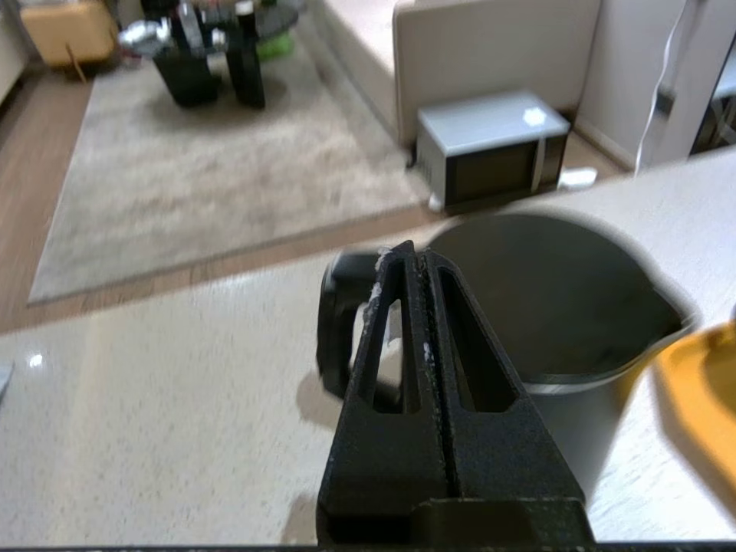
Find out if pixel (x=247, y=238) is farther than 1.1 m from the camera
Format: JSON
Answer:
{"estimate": true}
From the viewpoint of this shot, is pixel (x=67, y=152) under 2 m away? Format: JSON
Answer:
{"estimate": false}
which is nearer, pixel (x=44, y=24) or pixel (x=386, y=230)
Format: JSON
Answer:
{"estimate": "pixel (x=386, y=230)"}
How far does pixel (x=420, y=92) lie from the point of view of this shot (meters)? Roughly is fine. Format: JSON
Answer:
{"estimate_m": 2.0}
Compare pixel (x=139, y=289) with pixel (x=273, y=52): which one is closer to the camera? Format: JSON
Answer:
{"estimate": "pixel (x=139, y=289)"}
